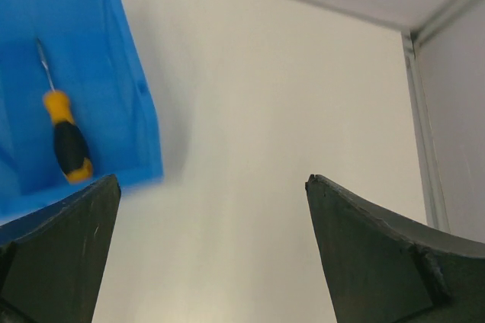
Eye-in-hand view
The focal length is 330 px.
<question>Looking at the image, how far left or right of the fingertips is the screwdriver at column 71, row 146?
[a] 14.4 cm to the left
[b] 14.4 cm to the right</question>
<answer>[a]</answer>
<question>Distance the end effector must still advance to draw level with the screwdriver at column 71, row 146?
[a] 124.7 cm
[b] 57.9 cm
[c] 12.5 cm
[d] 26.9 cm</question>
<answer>[c]</answer>
